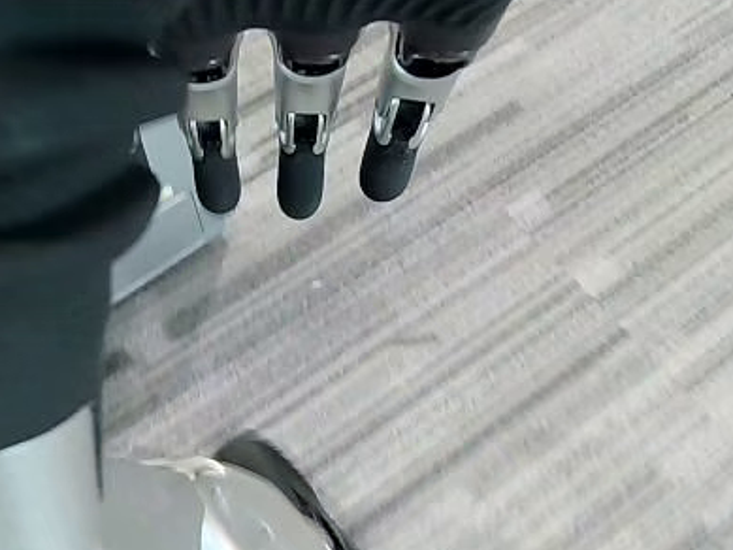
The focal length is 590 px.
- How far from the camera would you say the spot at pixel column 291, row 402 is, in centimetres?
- Estimated at 56.6 centimetres.
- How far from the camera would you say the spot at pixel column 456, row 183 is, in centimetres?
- Estimated at 70.1 centimetres.
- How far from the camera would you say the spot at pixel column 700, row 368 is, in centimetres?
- Estimated at 64.1 centimetres.
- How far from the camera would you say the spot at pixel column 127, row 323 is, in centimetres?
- Estimated at 58.2 centimetres.
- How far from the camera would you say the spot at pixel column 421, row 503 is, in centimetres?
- Estimated at 54.6 centimetres.
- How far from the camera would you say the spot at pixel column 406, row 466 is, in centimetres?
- Estimated at 55.8 centimetres.
